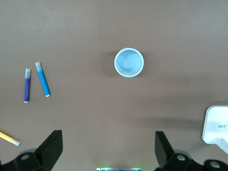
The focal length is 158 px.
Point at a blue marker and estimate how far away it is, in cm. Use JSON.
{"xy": [43, 85], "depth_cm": 58.4}
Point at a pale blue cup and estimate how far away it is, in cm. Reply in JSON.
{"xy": [129, 62], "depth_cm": 56.0}
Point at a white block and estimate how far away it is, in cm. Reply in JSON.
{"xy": [219, 124], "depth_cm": 61.6}
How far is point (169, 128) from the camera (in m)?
0.641
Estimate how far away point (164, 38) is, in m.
0.558
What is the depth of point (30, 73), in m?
0.580
